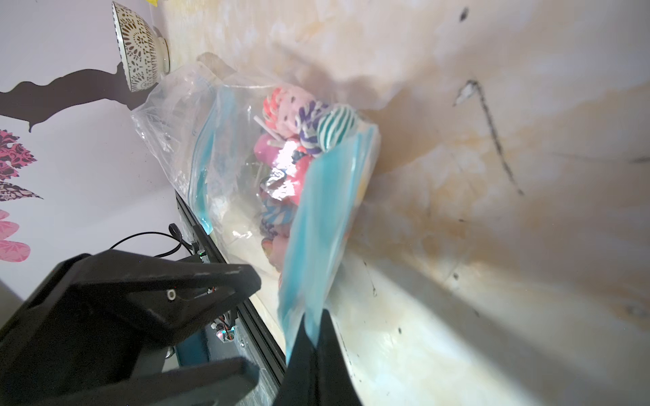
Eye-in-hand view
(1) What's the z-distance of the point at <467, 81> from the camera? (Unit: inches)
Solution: ~2.8 inches
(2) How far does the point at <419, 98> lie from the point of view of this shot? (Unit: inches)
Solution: ~3.3 inches
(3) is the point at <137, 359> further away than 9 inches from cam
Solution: No
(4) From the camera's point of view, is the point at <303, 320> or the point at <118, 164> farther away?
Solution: The point at <118, 164>
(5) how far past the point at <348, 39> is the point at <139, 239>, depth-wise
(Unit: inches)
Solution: ~19.4 inches
